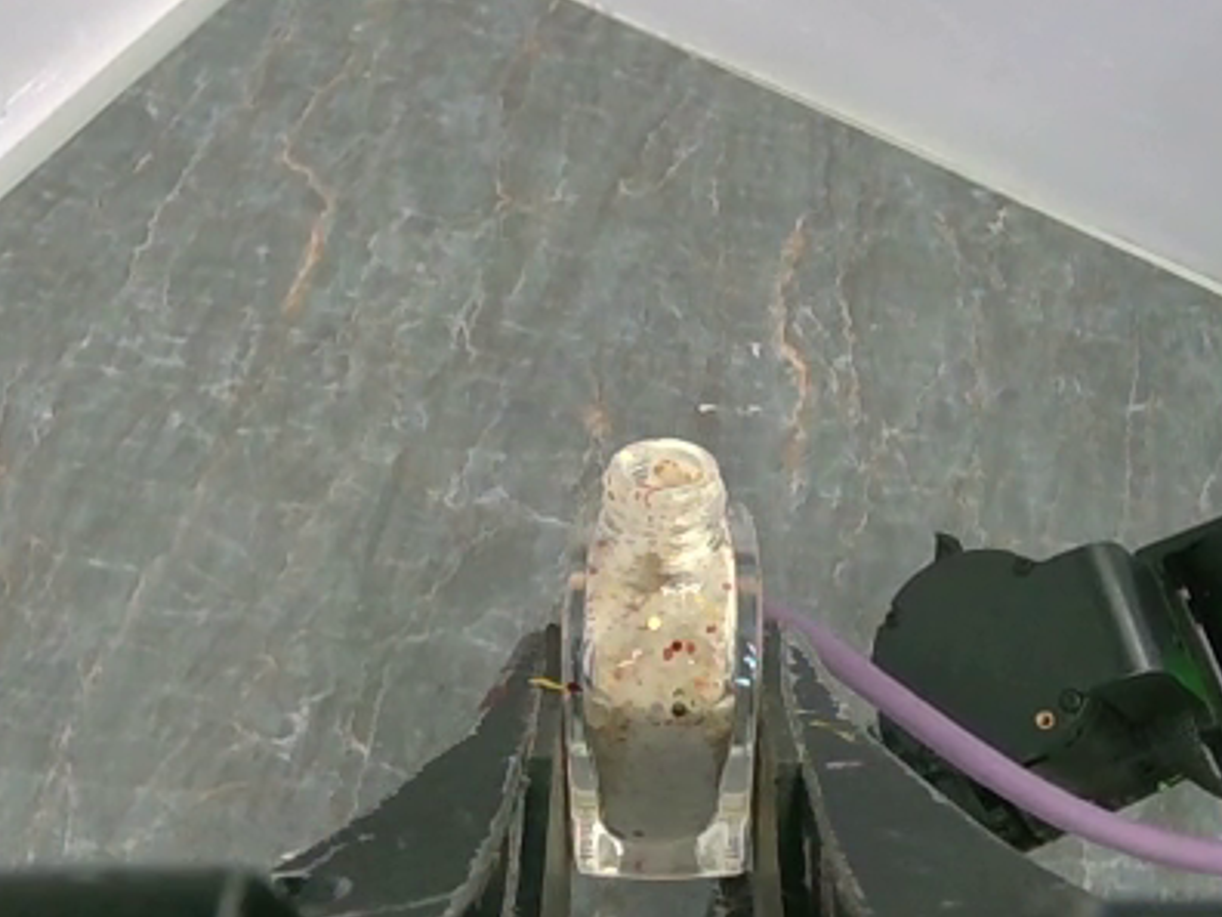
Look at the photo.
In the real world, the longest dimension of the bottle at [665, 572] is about 5 centimetres.
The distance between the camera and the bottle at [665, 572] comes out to 12 centimetres.
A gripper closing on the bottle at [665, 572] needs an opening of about 2 centimetres.
